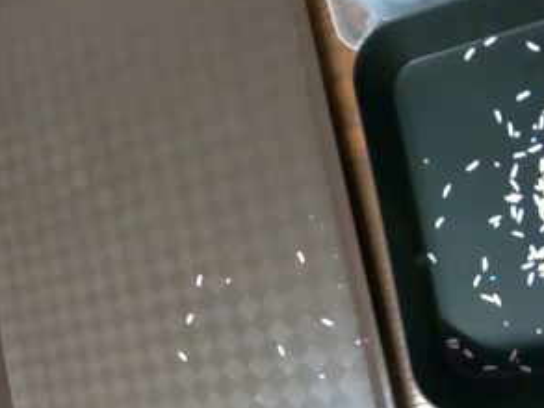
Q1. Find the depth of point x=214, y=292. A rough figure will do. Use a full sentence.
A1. In this image, the depth of point x=214, y=292 is roughly 0.36 metres.

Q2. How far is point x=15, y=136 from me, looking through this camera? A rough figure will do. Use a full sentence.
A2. From the lens, point x=15, y=136 is about 0.44 metres away.

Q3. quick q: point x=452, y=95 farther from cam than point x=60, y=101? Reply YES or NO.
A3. NO.

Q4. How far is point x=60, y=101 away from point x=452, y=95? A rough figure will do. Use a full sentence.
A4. In the real scene, point x=60, y=101 and point x=452, y=95 are separated by 0.26 metres, point to point.

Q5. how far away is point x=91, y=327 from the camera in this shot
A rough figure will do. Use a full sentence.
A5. In this image, the depth of point x=91, y=327 is roughly 0.40 metres.

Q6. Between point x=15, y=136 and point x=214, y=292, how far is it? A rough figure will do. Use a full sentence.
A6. The straight-line distance between point x=214, y=292 and point x=15, y=136 is 0.20 metres.

